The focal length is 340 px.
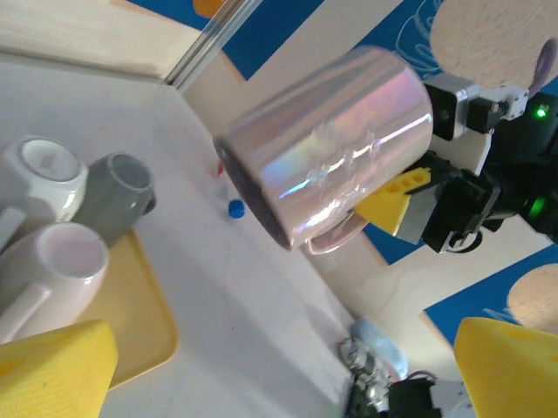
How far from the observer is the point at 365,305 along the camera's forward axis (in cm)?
80.8

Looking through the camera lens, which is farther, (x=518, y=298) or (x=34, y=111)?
(x=518, y=298)

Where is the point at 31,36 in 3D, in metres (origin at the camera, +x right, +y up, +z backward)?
(-0.363, 0.253, -0.498)

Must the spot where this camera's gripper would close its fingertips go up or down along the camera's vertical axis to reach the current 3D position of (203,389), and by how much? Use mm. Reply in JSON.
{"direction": "down", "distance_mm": 174}

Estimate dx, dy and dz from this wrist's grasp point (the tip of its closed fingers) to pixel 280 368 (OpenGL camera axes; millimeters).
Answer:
(0, -202, -411)

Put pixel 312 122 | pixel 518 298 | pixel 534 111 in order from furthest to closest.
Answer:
pixel 518 298
pixel 534 111
pixel 312 122

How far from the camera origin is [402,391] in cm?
48.9

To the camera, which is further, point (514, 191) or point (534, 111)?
point (514, 191)

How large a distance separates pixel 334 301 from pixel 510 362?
701 millimetres

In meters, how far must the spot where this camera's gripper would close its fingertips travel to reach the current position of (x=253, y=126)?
0.117

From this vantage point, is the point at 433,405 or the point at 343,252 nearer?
the point at 433,405

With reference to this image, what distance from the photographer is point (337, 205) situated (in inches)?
7.63

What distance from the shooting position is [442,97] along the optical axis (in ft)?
0.849

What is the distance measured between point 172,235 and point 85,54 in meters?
0.368

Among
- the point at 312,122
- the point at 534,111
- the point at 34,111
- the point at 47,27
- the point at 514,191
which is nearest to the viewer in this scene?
the point at 312,122

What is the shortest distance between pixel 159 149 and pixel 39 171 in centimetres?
34.2

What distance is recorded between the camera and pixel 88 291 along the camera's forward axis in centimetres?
26.5

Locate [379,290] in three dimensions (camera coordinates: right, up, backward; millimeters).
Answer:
(231, -189, -788)

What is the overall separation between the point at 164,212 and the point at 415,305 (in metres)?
0.582

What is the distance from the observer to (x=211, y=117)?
2.735 feet

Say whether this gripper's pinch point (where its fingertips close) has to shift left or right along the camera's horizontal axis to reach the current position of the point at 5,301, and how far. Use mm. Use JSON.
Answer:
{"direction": "left", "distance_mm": 198}

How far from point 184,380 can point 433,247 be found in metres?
0.300

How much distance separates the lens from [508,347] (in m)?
0.073

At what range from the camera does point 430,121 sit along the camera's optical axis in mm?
202

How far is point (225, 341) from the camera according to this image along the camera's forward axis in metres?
0.459

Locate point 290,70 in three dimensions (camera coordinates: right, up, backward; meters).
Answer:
(0.025, 0.302, -0.746)

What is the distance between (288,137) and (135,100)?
0.562m
